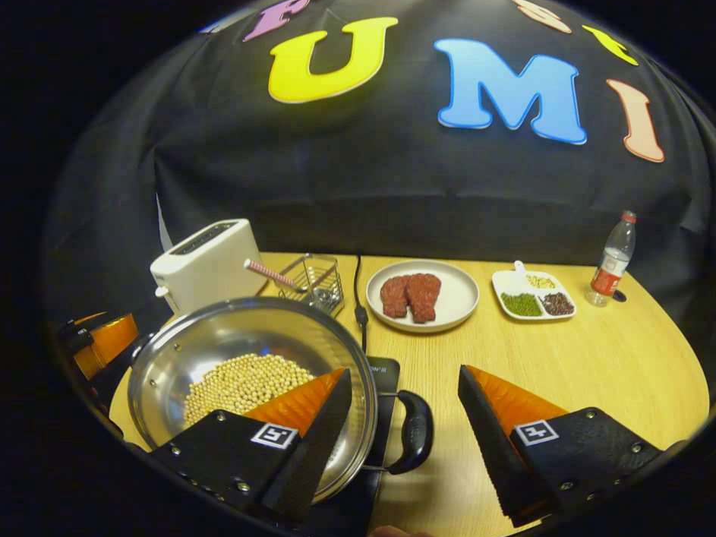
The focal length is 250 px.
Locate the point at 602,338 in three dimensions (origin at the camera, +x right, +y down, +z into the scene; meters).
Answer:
(0.417, 0.142, 0.244)

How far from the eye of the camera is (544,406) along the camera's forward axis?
69 mm

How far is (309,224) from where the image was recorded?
0.593m

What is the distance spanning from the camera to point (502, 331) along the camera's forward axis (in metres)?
0.338

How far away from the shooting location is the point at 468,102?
1.155 feet

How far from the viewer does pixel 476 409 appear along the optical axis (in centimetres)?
9.5

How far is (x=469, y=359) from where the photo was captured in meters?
0.304

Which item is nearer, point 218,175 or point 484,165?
point 484,165

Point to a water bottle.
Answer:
[613, 259]

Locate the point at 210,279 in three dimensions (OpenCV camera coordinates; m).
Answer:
(-0.254, 0.020, 0.361)

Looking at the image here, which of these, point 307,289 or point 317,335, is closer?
point 317,335

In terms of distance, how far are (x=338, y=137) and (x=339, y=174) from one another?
9.7 centimetres

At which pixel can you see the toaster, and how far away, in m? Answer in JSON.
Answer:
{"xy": [206, 263], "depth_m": 0.349}

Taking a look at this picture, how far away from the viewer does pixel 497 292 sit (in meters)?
0.408

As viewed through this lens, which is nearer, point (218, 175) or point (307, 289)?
point (307, 289)

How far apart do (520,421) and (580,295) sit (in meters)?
0.509

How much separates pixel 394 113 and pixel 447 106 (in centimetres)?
11.3

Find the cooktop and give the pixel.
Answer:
(381, 373)

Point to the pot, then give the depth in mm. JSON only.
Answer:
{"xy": [248, 358], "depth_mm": 267}

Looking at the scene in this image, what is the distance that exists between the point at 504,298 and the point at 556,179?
13.31 inches

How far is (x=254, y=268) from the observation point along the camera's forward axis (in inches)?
12.53
